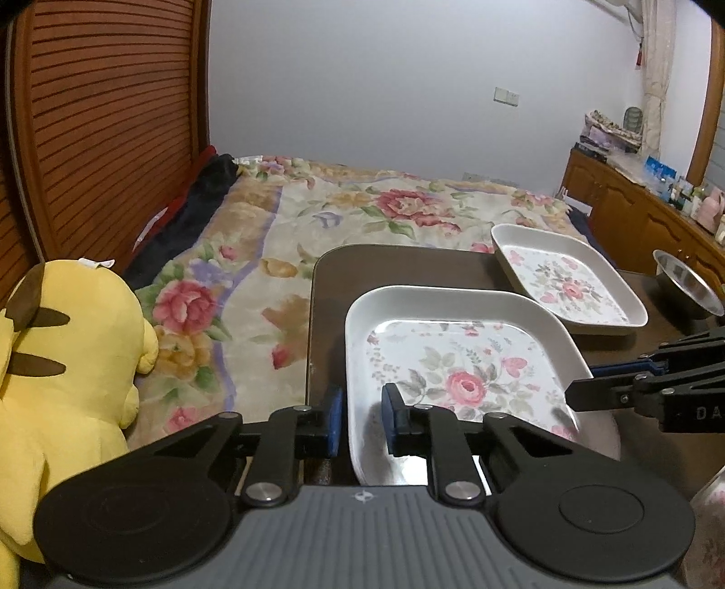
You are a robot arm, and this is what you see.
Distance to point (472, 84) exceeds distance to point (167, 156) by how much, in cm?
81.1
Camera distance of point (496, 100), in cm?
156.6
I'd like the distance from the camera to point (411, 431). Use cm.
10.0
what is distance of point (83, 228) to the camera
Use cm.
41.3
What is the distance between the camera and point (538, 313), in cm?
21.0
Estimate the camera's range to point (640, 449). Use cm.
14.5
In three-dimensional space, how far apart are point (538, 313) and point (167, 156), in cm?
90.2
